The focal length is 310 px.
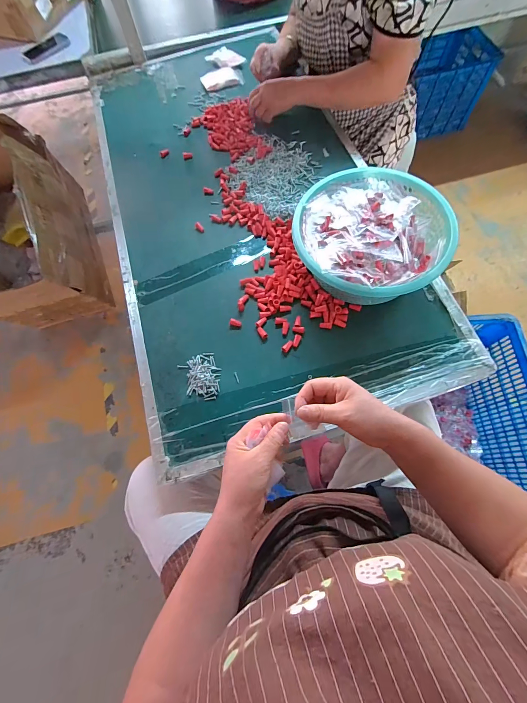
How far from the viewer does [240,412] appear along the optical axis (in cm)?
52.6

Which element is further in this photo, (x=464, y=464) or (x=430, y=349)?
(x=430, y=349)

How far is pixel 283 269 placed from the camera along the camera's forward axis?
624 mm

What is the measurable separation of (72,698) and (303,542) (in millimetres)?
1180

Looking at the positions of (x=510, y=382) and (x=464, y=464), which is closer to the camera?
(x=464, y=464)

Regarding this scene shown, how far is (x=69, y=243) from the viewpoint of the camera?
3.838ft

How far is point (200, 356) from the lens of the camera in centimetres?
57.4

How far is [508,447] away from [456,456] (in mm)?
967

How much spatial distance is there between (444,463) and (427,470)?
2.1 centimetres

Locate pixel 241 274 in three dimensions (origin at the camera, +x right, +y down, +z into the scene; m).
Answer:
(-0.046, -0.159, 0.634)

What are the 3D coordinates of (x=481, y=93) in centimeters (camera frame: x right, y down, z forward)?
(114.9, -135.6, 162.6)

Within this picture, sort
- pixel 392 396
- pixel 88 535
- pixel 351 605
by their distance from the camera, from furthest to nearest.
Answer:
1. pixel 88 535
2. pixel 392 396
3. pixel 351 605

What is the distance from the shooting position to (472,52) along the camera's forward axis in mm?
1671

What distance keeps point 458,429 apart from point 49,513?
1608 millimetres

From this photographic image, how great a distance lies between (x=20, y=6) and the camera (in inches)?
37.63

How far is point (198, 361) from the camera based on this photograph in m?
0.568

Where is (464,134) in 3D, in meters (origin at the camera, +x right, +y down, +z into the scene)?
(1.150, -1.246, 1.770)

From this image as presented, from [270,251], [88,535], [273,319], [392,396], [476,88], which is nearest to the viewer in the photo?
[392,396]

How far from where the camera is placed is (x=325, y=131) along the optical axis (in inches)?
31.02

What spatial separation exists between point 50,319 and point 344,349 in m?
1.449

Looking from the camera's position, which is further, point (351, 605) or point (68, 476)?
point (68, 476)

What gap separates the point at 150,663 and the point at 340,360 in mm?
455

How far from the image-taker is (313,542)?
34.6 centimetres
